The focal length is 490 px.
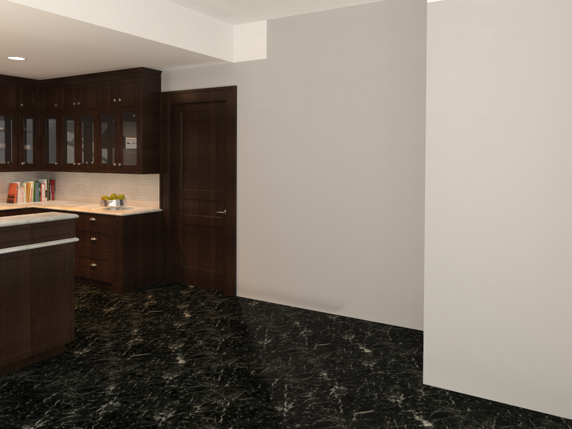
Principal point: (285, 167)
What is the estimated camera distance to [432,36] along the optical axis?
331cm

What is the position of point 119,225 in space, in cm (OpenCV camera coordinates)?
(-188, 65, 555)

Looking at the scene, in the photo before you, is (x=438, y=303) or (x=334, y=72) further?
(x=334, y=72)

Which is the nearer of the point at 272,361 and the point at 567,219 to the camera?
the point at 567,219

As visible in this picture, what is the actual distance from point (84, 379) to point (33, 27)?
2744mm

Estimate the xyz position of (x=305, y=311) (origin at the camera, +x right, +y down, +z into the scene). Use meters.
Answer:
(0.20, 1.44, 4.93)

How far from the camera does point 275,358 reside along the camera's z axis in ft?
12.4

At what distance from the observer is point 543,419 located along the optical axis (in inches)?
115

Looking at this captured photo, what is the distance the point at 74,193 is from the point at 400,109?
4788mm

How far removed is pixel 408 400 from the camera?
3.14m

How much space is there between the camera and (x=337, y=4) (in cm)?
469

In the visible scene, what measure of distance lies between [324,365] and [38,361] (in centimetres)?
214

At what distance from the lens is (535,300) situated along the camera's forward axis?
3.01m

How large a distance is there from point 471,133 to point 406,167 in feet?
4.27

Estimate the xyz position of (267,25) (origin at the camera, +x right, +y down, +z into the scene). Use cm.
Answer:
(-20, -151, 522)

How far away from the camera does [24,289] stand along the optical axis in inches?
139

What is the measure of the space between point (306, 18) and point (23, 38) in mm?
2630

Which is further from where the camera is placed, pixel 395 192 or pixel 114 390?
pixel 395 192

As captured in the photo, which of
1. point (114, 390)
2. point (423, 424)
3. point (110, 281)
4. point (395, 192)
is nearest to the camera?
point (423, 424)

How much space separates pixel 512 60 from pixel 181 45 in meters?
2.99

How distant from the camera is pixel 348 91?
475cm

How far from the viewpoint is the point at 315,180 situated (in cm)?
495

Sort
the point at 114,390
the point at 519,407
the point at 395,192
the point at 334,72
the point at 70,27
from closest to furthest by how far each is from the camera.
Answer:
the point at 519,407 < the point at 114,390 < the point at 70,27 < the point at 395,192 < the point at 334,72
